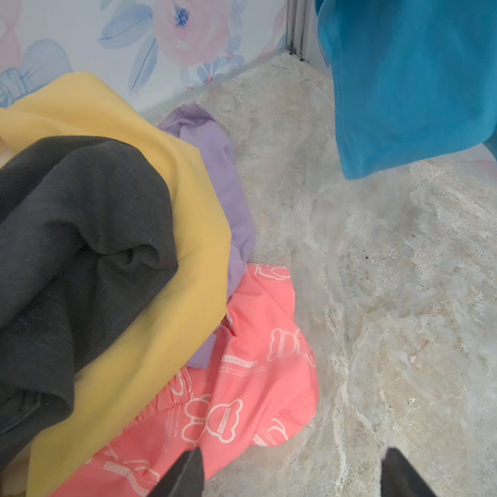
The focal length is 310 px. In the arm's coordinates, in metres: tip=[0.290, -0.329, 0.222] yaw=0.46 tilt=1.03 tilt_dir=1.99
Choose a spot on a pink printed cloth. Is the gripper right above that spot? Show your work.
Pink printed cloth: pixel (241, 403)
Going straight down, the gripper lands at: (271, 486)
Offset right in the image ≈ -0.028 m
Offset up in the image ≈ 0.055 m
Image right, in the arm's axes = (cos(yaw), sin(yaw)) = (cos(0.46), sin(0.46)) = (0.896, 0.444)
Image up, in the arm's axes = (-sin(yaw), cos(yaw)) = (-0.444, 0.896)
Move = offset right × image right + offset up × image up = -0.028 × (0.896, 0.444) + 0.055 × (-0.444, 0.896) = (-0.050, 0.037) m
New position = tip + move = (0.290, -0.329) + (-0.050, 0.037) = (0.240, -0.292) m
Distance to move = √((-0.050)² + 0.037²) = 0.062 m
Lined up (within 0.02 m)? 0.062 ≥ 0.02, so no
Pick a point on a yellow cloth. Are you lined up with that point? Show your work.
Yellow cloth: pixel (76, 107)
Going straight down, the gripper lands at: (271, 486)
Offset right in the image ≈ -0.183 m
Offset up in the image ≈ 0.267 m
Image right, in the arm's axes = (cos(yaw), sin(yaw)) = (cos(0.46), sin(0.46)) = (0.896, 0.444)
Image up, in the arm's axes = (-sin(yaw), cos(yaw)) = (-0.444, 0.896)
Move = offset right × image right + offset up × image up = -0.183 × (0.896, 0.444) + 0.267 × (-0.444, 0.896) = (-0.283, 0.158) m
New position = tip + move = (0.290, -0.329) + (-0.283, 0.158) = (0.007, -0.171) m
Distance to move = √((-0.283)² + 0.158²) = 0.324 m
Lined up (within 0.02 m)? 0.324 ≥ 0.02, so no
